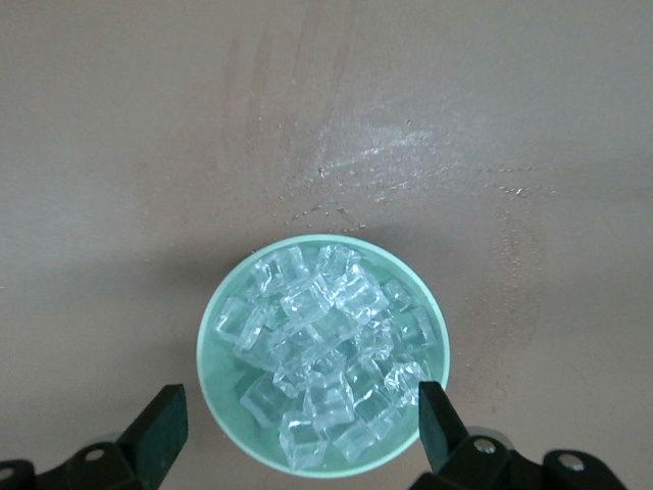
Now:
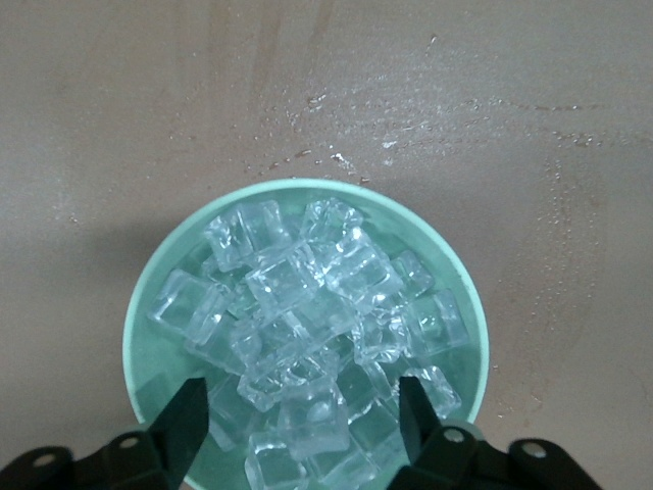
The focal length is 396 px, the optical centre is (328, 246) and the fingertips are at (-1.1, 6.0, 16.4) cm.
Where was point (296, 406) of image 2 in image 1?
[316, 393]
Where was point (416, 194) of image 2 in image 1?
[401, 235]
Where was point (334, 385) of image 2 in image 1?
[342, 377]
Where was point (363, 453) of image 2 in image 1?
[364, 424]
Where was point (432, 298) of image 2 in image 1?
[411, 313]
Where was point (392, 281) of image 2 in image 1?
[381, 301]
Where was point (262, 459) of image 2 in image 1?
[294, 430]
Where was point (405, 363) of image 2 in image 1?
[393, 360]
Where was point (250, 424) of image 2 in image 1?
[283, 406]
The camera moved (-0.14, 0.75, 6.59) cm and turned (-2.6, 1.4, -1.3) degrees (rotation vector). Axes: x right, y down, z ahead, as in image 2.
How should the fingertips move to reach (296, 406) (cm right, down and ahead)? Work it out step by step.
Match in image 1: (316, 393)
Lens distortion: small
Without the rotation = (316, 393) rotated by (2.6, -1.4, 1.3) degrees = (303, 373)
Disparity in y = 373 − 406 = -33 px
Pixels from centre = 373 − 246 = 127 px
Depth = (focal length × move down − pixels from centre × move ahead) / disparity = (396 × 0.75 − 127 × 6.59) / (-33) = (297 − 836.93) / (-33) = -539.93 / (-33) = 16.4 cm
Right of the camera = (x − centre x) × depth / focal length = (296 − 328) × 16.4 / 396 = -1.3 cm
Down from the camera = (y − centre y) × depth / focal length = (406 − 246) × 16.4 / 396 = 6.6 cm
Offset = (right, down, depth) − fingertips = (-1.3, 6.6, 16.4) − (-1.1, 6.0, 16.4) = (-0.2, 0.6, 0.0) cm
Would the fingertips close on that exact spot? yes
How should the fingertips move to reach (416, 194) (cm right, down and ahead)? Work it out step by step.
Match in image 1: (401, 235)
Lens distortion: small
Without the rotation = (401, 235) rotated by (2.6, -1.4, 1.3) degrees = (392, 219)
Disparity in y = 219 − 194 = 25 px
Pixels from centre = 219 − 246 = -27 px
Depth = (focal length × move down − pixels from centre × move ahead) / disparity = (396 × 0.75 − (-27) × 6.59) / 25 = (297 − (-177.93)) / 25 = 474.93 / 25 = 19.0 cm
Right of the camera = (x − centre x) × depth / focal length = (416 − 328) × 19.0 / 396 = 4.2 cm
Down from the camera = (y − centre y) × depth / focal length = (194 − 246) × 19.0 / 396 = -2.5 cm
Offset = (right, down, depth) − fingertips = (4.2, -2.5, 19.0) − (-1.1, 6.0, 16.4) = (5.3, -8.5, 2.6) cm
Would the fingertips close on that exact spot? no
